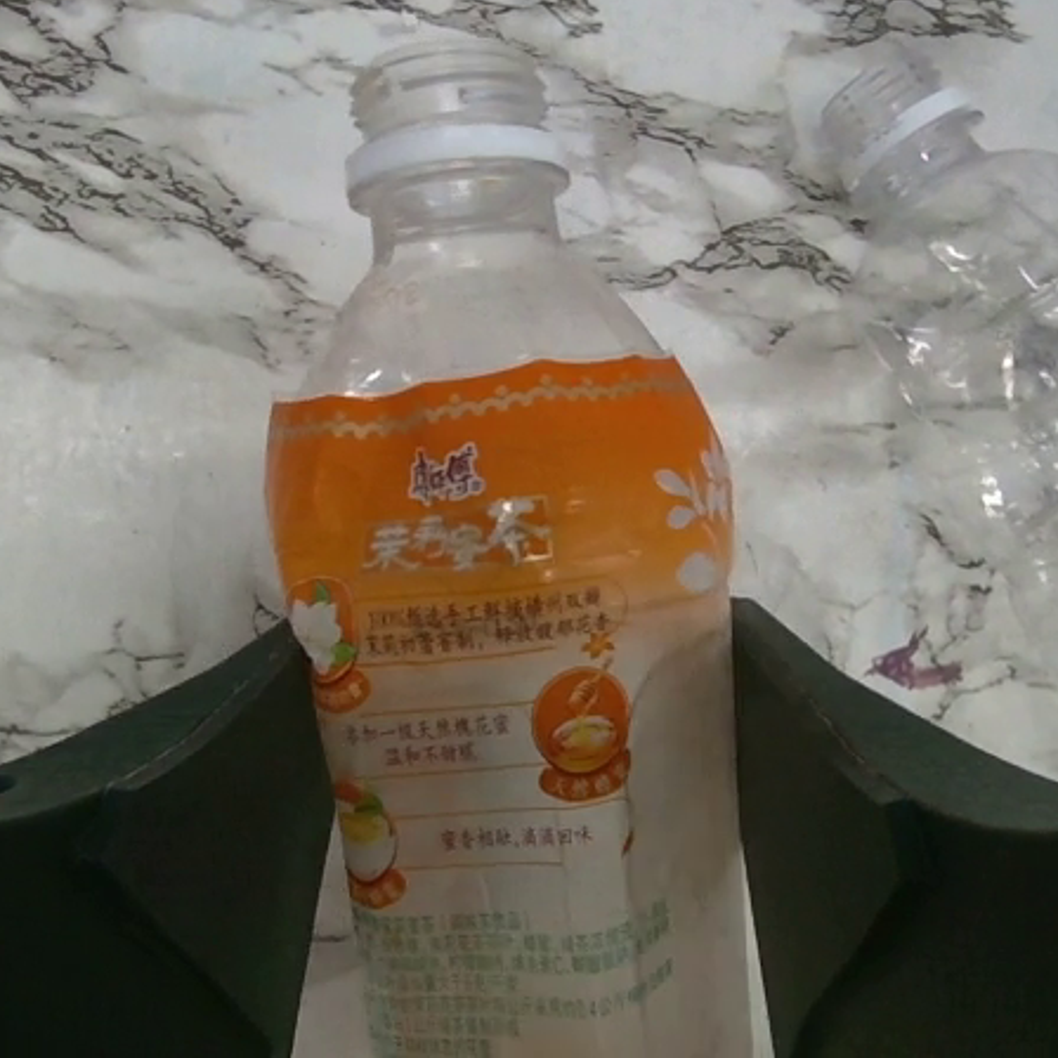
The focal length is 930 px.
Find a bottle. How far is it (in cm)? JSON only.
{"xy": [501, 478], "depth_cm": 10.5}
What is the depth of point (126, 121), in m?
0.173
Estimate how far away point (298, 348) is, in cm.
18.3
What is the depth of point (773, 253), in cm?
21.9
